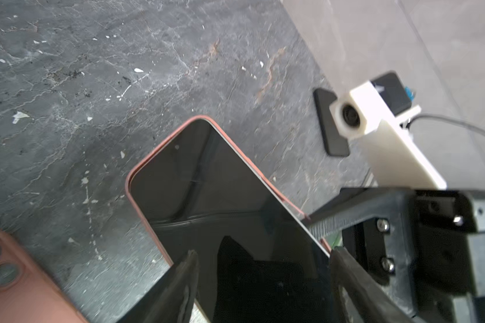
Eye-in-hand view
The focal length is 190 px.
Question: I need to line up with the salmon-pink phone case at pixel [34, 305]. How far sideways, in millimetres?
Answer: left by 172 millimetres

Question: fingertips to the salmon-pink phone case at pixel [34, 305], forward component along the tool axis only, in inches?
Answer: 0.9 inches

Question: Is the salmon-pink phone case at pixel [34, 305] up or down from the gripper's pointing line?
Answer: down

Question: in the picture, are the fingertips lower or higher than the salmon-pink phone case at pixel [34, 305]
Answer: higher

